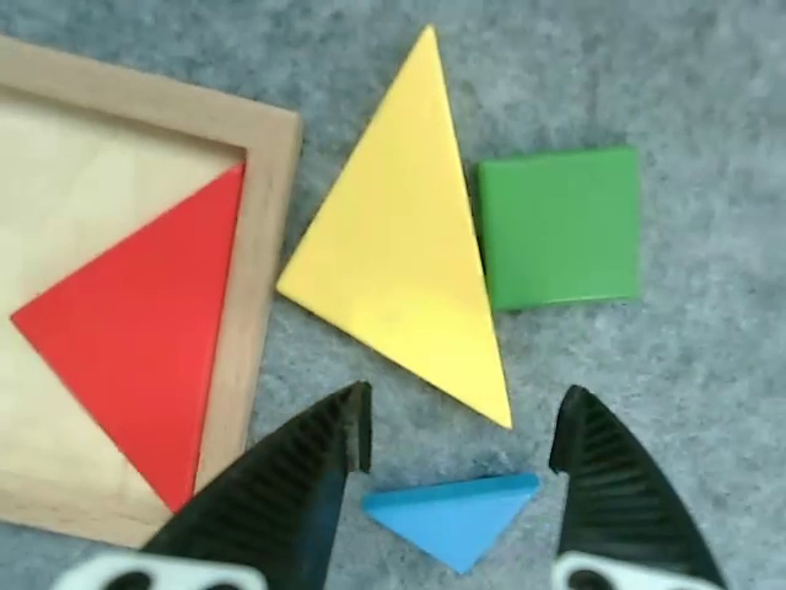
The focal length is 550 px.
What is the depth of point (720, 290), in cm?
14.0
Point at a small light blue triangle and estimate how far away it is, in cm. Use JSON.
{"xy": [455, 518], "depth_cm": 14.7}
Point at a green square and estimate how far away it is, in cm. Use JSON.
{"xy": [559, 226], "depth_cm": 12.7}
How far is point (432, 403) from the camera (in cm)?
14.7
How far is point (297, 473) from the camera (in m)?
0.094
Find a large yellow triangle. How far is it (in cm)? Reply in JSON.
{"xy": [405, 272], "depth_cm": 13.0}
